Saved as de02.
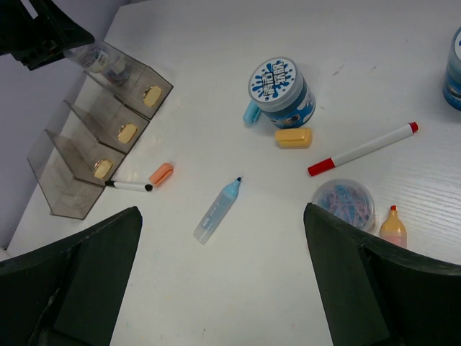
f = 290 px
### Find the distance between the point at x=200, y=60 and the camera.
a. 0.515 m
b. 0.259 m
a

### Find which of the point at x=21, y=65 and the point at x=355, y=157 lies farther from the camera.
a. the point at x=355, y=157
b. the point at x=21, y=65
b

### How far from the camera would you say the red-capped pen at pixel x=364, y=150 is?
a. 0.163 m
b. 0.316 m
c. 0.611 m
b

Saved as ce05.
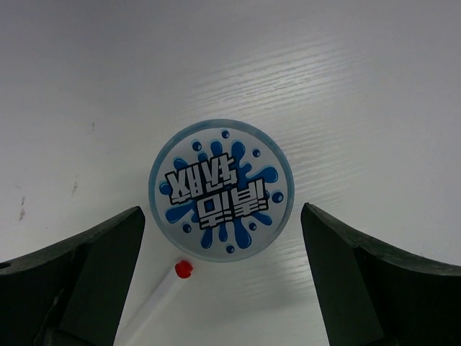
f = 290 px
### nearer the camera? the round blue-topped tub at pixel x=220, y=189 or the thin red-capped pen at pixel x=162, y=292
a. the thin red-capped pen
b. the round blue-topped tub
b

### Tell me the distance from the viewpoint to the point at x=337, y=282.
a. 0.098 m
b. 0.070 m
a

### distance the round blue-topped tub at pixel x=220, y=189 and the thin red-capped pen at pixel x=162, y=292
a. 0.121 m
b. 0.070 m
a

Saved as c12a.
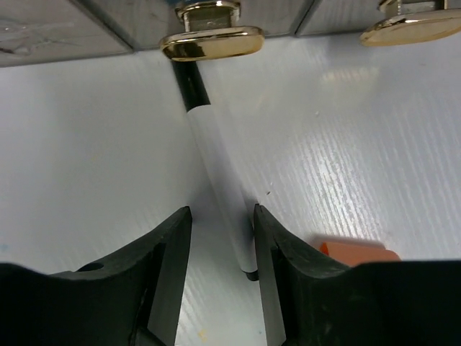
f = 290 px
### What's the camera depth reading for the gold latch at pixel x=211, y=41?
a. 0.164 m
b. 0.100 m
b

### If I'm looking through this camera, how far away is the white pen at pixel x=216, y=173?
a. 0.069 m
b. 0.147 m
b

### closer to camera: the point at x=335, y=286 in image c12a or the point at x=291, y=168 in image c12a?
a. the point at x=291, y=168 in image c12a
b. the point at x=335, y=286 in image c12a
b

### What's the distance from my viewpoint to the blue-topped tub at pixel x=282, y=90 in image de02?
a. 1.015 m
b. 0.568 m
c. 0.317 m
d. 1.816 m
c

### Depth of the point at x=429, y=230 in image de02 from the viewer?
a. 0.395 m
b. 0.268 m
b

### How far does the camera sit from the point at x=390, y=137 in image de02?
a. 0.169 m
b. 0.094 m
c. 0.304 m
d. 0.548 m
c

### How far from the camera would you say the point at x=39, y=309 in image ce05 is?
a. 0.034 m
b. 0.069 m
b

